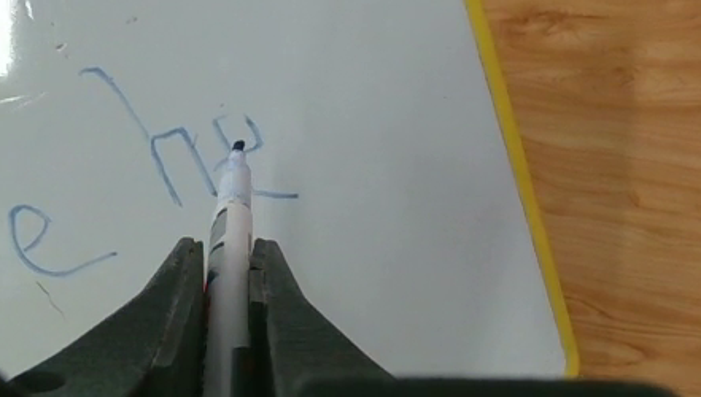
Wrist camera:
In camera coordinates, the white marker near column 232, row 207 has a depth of 16 cm.
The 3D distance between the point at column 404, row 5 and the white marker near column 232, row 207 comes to 10 cm.
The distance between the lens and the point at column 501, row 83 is 23 cm.
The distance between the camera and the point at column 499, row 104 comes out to 23 cm.
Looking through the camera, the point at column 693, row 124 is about 38 cm away.
